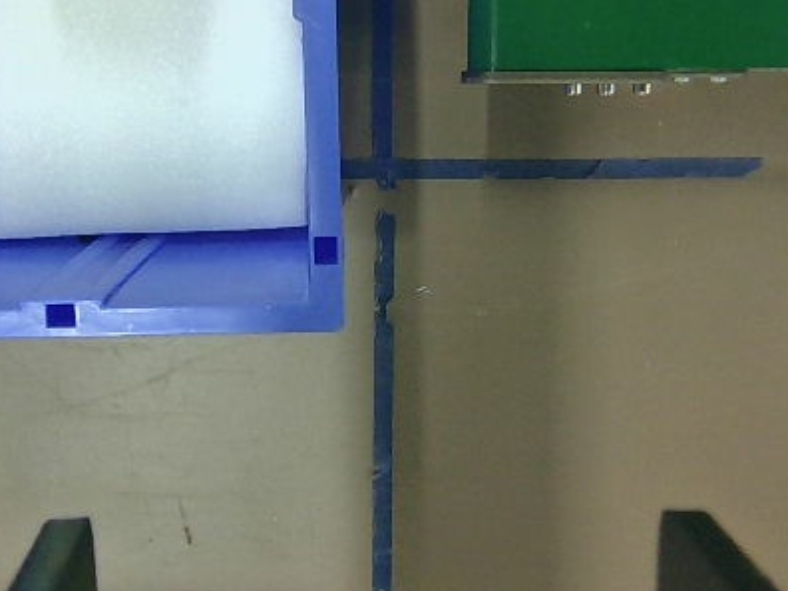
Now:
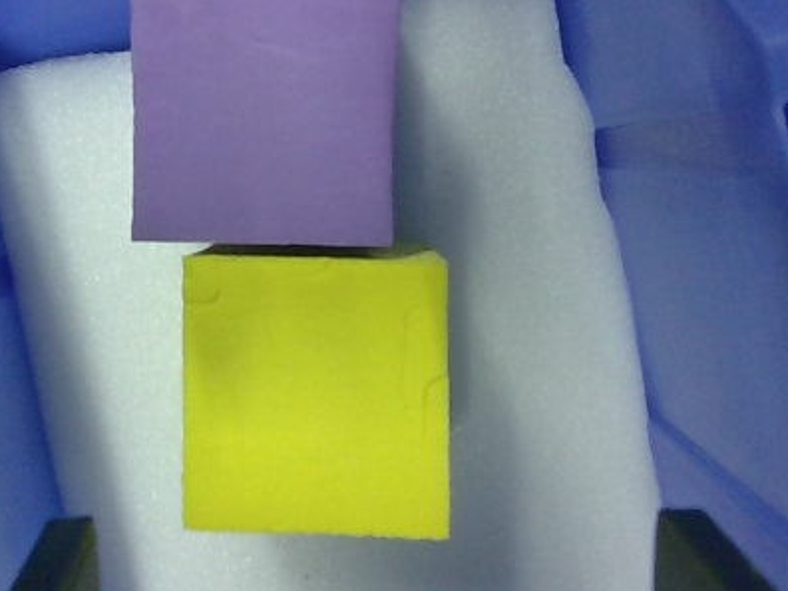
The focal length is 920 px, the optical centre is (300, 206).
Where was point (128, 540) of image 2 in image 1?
out of view
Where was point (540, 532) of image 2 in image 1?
[221, 18]
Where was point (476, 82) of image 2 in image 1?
out of view
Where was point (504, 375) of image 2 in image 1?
out of view
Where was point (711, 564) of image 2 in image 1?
on the gripper
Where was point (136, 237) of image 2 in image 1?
out of view
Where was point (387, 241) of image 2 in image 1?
out of view
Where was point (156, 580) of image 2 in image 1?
out of view
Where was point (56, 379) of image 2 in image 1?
out of view
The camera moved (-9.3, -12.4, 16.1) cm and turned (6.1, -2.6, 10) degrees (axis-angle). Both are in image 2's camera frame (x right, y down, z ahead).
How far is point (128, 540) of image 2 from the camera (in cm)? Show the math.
Match in image 1: out of view, so can't triangulate
Depth ≈ 26.2 cm
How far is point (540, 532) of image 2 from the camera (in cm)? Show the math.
Match in image 1: (221, 18)
Lens distortion: small
Without the rotation = (221, 18) rotated by (-6.1, 2.6, -10) degrees = (241, 131)
Disparity in y = 131 − 532 = -401 px
Pixels from centre = 131 − 206 = -75 px
Depth = (focal length × move down − pixels from centre × move ahead) / disparity = (920 × (-12.4) − (-75) × 16.1) / (-401) = (-11408 − (-1207.5)) / (-401) = -10200.5 / (-401) = 25.4 cm
